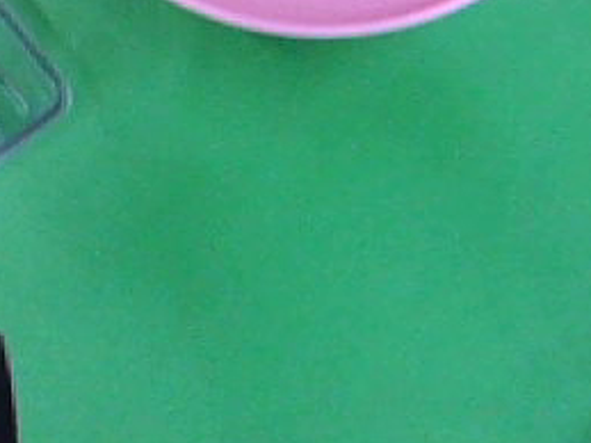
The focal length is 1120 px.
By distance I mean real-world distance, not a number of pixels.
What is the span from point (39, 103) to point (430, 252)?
14.6 cm

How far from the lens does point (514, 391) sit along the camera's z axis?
1.326ft

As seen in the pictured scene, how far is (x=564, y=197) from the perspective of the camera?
405 millimetres

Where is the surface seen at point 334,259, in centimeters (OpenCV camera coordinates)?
(1.4, 1.3, 39.7)

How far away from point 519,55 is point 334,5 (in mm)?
72

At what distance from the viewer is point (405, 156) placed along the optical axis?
0.399 m

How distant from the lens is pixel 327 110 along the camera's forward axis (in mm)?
396

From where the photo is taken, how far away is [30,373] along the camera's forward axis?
387mm

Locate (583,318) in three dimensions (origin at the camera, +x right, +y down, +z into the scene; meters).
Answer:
(0.103, 0.034, 0.407)

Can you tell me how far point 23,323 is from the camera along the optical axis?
38.7 cm

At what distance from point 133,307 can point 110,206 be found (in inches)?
1.38

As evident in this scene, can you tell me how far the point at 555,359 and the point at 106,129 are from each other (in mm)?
178

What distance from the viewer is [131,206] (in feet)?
1.279

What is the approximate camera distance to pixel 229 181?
39.3 centimetres

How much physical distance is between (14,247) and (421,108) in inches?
5.86

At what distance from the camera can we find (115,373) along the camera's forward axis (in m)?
0.390

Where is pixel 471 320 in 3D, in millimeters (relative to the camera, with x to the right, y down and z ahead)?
(62, 35, 402)

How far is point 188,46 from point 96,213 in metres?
0.066
